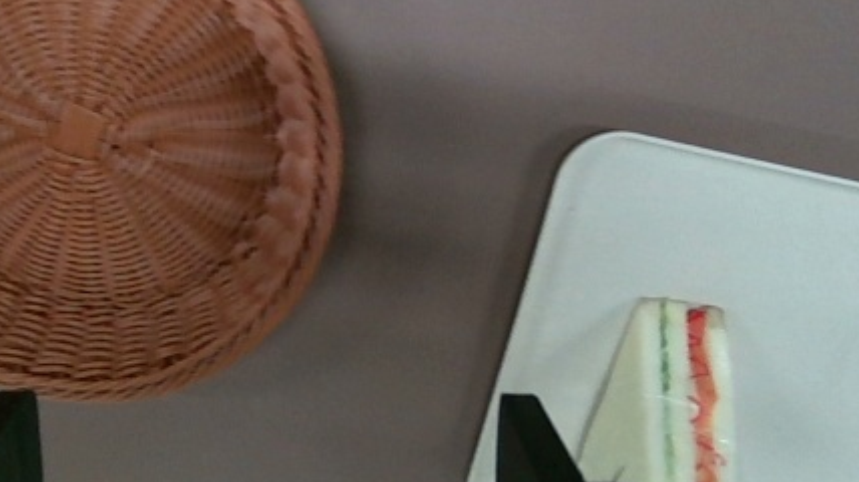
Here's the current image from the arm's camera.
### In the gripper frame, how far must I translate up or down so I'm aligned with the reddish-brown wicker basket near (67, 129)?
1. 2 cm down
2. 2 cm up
2

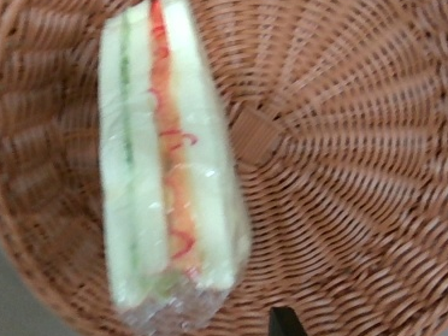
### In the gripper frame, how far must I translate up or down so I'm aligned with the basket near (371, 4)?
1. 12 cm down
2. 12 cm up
2

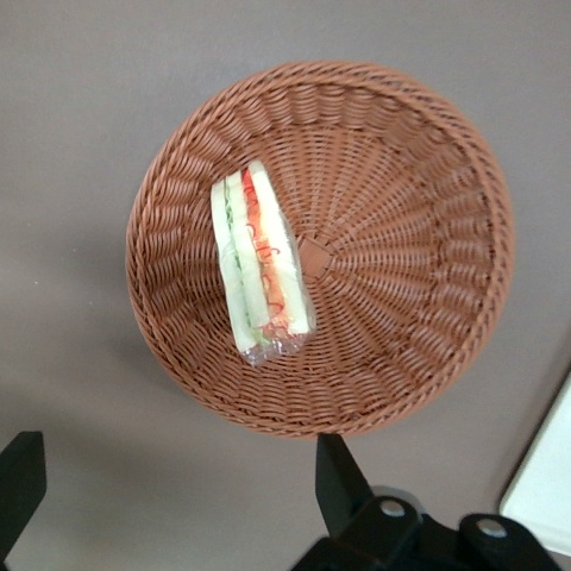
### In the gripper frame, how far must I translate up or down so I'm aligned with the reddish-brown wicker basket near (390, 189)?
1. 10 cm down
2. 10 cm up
2

